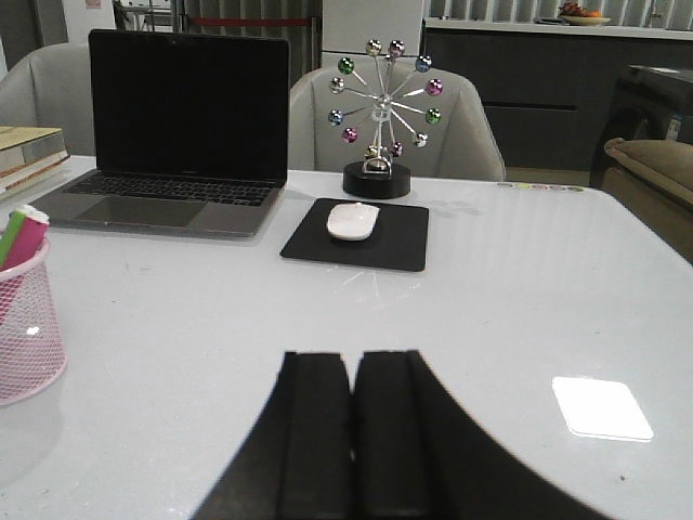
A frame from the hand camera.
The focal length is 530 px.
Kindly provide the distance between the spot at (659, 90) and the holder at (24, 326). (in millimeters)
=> They're about 2001 mm apart.
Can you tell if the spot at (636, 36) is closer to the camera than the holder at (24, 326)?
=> no
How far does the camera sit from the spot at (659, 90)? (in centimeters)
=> Maybe 179.6 cm.
